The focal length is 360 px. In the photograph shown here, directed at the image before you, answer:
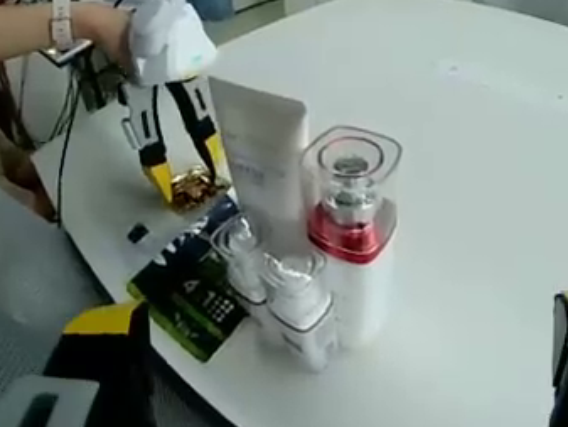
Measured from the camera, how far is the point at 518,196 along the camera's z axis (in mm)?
313

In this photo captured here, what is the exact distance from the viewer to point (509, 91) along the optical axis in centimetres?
45.5

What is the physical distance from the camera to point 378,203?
15.4 centimetres

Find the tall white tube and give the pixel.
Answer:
(262, 154)

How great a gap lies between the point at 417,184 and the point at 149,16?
0.300 meters

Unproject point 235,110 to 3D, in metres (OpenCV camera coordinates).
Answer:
(-0.024, -0.047, 0.160)

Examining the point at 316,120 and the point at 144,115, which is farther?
the point at 316,120

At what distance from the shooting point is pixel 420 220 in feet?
1.044

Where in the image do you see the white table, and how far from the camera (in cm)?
(541, 166), 33.6 cm

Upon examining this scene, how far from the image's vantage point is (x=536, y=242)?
0.890 feet

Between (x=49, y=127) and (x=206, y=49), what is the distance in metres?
1.593

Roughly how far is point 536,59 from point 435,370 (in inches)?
25.80

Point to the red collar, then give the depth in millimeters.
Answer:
(353, 225), 157 millimeters

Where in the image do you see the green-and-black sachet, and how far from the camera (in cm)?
(191,287), 30.0 cm

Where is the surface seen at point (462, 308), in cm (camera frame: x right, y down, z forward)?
(13.5, 8.0, 24.9)

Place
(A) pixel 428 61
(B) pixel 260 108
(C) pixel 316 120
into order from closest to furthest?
(B) pixel 260 108, (C) pixel 316 120, (A) pixel 428 61

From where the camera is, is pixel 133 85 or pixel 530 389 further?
pixel 133 85

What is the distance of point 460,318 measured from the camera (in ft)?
0.799

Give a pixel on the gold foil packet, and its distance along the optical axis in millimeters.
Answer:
(194,189), 379 millimeters

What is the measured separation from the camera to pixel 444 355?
227 millimetres

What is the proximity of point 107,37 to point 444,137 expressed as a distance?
39.6cm

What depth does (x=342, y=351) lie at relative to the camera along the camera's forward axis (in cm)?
24.5
